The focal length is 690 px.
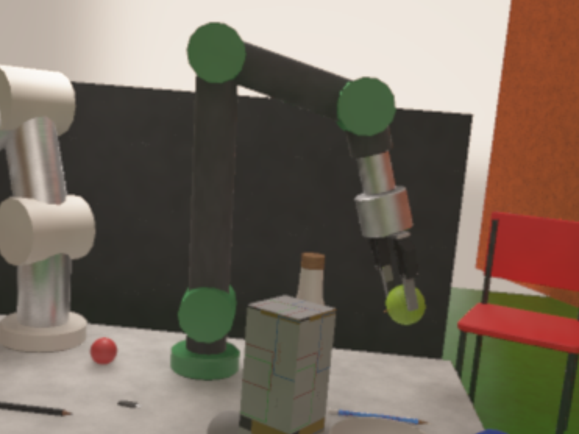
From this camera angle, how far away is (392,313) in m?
1.086

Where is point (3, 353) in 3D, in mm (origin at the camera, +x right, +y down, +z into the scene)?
(-458, 219, 1095)

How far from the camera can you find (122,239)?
140.4cm

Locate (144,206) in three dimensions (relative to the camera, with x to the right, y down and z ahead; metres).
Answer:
(-0.293, -0.020, 1.393)

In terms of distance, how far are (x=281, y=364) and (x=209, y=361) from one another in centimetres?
34.7

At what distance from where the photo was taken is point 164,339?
1233 millimetres

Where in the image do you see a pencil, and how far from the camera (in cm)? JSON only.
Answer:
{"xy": [16, 406], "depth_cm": 88.6}

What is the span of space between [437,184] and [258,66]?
19.66 inches

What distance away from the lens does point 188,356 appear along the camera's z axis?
3.449ft

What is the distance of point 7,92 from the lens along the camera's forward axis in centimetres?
108.8

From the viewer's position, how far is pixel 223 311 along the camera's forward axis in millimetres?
1044

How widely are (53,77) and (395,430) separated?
30.97 inches

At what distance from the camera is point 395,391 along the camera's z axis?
1075 mm

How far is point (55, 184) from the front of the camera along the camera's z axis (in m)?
1.132

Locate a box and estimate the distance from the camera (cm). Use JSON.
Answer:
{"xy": [284, 392], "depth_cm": 72.4}
